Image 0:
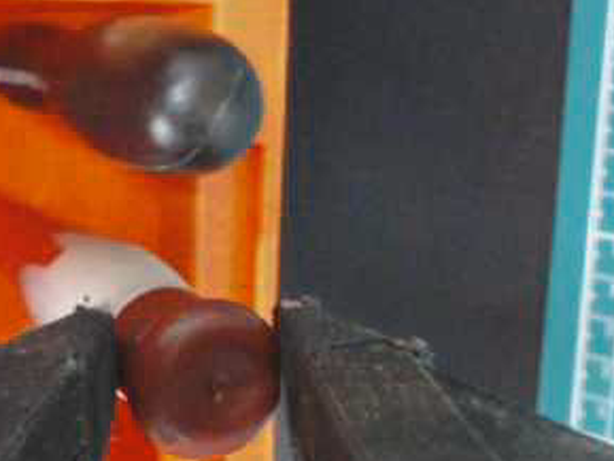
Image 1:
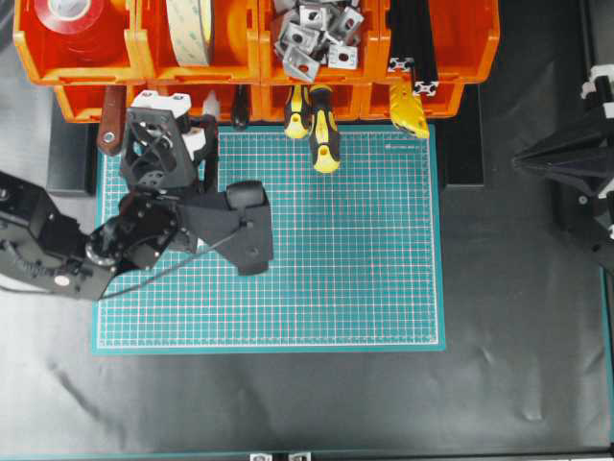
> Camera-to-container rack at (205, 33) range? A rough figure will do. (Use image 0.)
17 cm.
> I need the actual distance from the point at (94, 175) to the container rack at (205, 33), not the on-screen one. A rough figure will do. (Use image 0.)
8 cm.
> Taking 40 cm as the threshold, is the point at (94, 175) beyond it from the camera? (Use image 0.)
No.
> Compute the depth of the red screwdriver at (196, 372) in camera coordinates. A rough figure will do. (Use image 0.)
15 cm.
